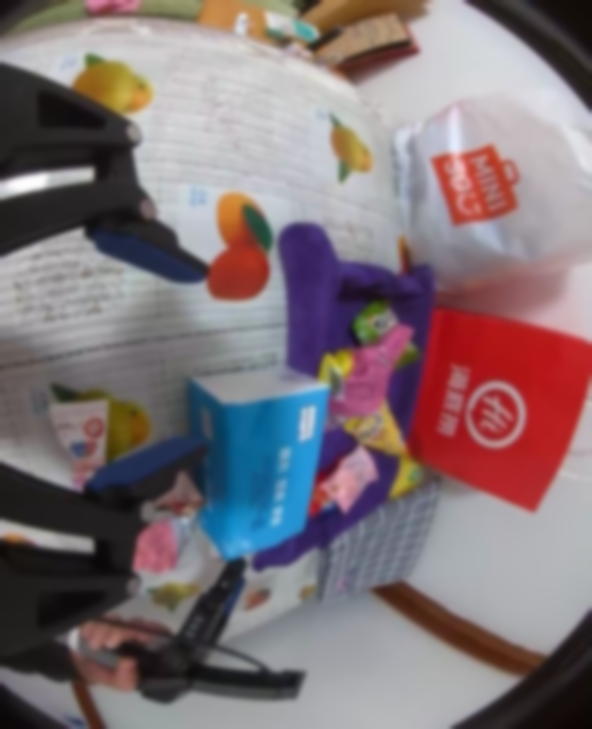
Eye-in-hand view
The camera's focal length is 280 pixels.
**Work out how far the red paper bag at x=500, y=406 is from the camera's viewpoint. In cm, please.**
Approximately 25.5 centimeters.

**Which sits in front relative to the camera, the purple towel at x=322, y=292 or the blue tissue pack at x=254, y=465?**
The blue tissue pack.

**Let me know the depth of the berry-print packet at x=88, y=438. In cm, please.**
Approximately 14.0 centimeters.

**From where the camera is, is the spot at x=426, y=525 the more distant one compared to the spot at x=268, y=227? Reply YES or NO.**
YES.

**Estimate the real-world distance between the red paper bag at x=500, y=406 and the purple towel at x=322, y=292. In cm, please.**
Approximately 26.4 centimeters.

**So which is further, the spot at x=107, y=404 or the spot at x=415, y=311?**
The spot at x=415, y=311.

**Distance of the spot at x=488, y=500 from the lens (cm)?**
Approximately 35.0 centimeters.

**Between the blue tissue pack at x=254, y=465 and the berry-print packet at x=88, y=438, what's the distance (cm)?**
Approximately 11.0 centimeters.

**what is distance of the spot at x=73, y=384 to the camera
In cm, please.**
Approximately 14.6 centimeters.

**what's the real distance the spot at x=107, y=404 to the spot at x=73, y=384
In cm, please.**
Approximately 3.0 centimeters.

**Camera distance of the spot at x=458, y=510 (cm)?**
Approximately 40.2 centimeters.

